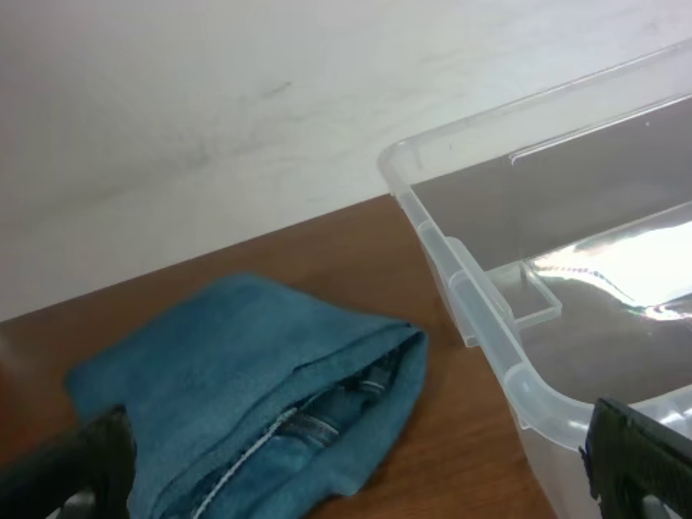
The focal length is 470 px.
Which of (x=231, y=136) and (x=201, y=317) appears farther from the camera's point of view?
(x=231, y=136)

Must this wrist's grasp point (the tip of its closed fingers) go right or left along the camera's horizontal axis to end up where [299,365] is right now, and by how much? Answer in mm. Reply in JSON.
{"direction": "left", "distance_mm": 31}

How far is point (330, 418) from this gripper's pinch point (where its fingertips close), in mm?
202

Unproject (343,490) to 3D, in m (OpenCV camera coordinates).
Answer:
(-0.001, 0.129, 0.260)

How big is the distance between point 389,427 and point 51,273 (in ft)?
1.94

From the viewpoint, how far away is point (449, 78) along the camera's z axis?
57.7 centimetres

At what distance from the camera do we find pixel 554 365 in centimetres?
30.0

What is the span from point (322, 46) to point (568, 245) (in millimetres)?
363

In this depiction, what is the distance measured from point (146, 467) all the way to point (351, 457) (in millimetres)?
114

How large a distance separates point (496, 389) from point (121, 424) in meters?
0.26

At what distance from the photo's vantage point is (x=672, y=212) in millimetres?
385

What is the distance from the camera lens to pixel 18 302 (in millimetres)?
687

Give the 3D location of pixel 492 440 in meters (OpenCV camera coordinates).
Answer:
(0.087, 0.107, 0.272)

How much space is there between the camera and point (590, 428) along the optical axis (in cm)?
9.3

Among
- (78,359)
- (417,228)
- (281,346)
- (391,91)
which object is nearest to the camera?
(417,228)

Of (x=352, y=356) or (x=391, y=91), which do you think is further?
(x=391, y=91)

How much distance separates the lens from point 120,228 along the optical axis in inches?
25.38

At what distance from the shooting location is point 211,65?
559 mm

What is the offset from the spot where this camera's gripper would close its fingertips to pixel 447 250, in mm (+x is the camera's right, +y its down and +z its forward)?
(42, -38, 108)

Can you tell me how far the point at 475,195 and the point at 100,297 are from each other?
0.54m

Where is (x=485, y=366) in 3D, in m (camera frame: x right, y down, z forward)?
(0.097, 0.074, 0.321)

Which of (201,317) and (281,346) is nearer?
(281,346)

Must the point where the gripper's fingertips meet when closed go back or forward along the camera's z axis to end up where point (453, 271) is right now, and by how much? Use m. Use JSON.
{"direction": "forward", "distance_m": 0.093}

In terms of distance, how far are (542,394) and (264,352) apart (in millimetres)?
217

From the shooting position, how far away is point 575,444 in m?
0.12

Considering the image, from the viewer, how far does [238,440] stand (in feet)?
0.86

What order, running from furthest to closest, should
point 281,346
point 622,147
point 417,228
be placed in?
point 622,147, point 281,346, point 417,228
